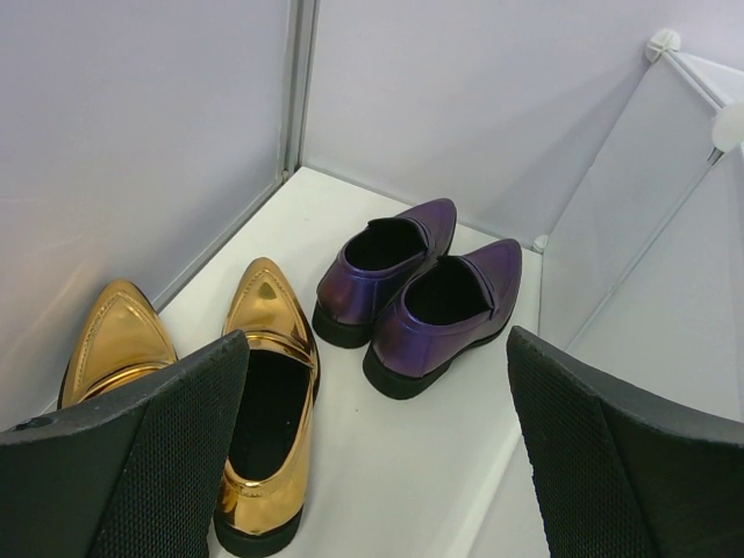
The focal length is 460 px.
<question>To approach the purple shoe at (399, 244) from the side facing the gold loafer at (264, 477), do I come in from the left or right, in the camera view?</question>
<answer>left</answer>
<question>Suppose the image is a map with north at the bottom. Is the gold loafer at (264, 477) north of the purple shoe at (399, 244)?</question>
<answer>yes</answer>
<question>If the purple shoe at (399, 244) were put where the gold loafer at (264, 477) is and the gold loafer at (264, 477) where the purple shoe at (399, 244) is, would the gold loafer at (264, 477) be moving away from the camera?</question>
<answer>yes</answer>
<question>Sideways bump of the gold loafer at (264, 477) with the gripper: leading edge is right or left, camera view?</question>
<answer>left</answer>
